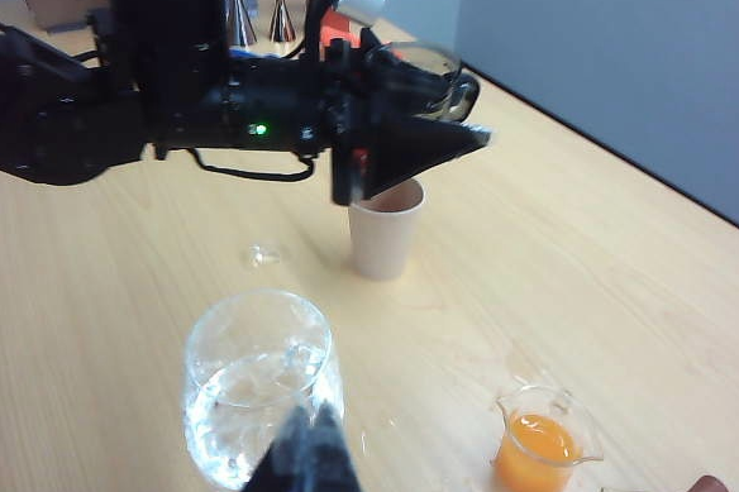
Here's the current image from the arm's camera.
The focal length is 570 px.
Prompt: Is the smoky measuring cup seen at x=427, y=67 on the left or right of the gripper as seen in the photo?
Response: I'd say right.

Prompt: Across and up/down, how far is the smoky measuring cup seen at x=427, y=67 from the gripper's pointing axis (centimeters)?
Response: It's 4.0 centimeters right and 4.2 centimeters down.

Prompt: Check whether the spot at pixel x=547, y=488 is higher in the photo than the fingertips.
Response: No.

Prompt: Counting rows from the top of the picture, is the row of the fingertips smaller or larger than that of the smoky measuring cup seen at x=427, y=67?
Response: The row number is larger for the fingertips.

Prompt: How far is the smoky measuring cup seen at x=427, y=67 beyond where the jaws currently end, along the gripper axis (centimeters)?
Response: Approx. 29.2 centimeters.

